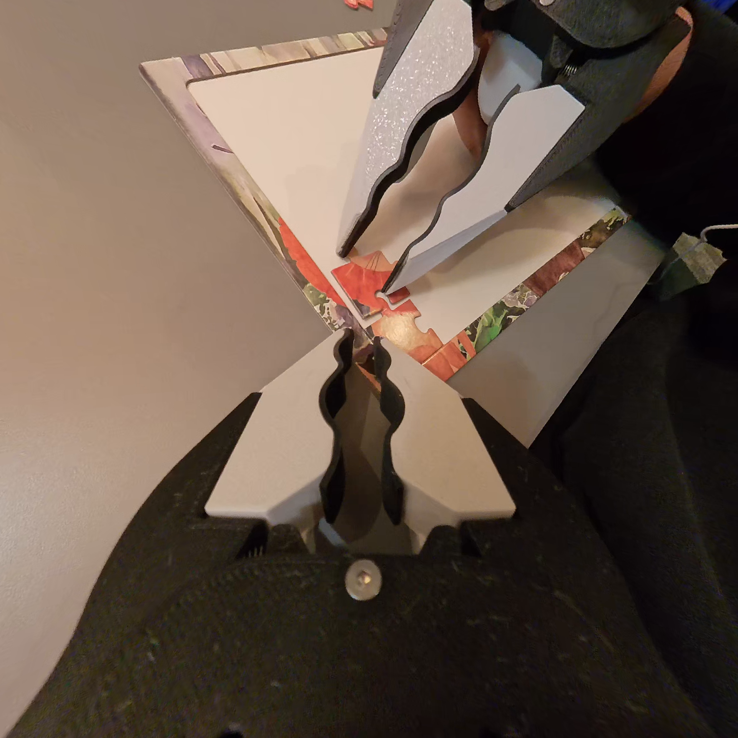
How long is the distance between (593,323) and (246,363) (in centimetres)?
23.0

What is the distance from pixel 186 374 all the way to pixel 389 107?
13.8cm

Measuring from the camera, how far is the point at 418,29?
4.63 inches

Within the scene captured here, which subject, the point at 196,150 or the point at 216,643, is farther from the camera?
the point at 196,150

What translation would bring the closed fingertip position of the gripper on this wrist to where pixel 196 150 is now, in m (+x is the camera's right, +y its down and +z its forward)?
(-0.085, -0.094, 0.001)

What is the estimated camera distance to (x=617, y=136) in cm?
23.0

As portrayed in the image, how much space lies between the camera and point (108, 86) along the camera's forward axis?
0.146 metres

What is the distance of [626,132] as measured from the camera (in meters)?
0.223

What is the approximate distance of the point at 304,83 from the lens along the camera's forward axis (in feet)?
0.606

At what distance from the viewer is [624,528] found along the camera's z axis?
0.132m

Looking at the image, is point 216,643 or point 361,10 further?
point 361,10

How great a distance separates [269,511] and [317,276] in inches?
4.79

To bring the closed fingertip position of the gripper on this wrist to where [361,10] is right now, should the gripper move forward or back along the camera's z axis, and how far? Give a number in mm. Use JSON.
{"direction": "forward", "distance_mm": 65}

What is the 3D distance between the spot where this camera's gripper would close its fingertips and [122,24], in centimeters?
20.1

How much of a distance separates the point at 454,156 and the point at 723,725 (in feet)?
0.943

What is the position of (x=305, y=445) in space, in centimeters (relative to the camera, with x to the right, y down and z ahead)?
(-1.6, 2.0, 7.9)

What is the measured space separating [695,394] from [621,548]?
9.7 centimetres

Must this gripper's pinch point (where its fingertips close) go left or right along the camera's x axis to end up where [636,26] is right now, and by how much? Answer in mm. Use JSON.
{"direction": "right", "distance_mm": 89}

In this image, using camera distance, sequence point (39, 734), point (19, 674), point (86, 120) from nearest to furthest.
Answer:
point (39, 734) < point (19, 674) < point (86, 120)

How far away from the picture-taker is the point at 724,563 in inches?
4.53

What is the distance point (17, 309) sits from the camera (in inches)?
4.53

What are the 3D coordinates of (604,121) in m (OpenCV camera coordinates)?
(0.088, -0.092, 0.115)

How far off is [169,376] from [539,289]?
221 mm

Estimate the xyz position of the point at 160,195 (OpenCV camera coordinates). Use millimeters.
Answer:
(-96, -80, 142)

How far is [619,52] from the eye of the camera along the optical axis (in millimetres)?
109

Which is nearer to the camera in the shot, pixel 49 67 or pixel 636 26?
pixel 636 26

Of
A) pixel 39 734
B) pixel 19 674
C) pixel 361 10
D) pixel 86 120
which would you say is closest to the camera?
pixel 39 734
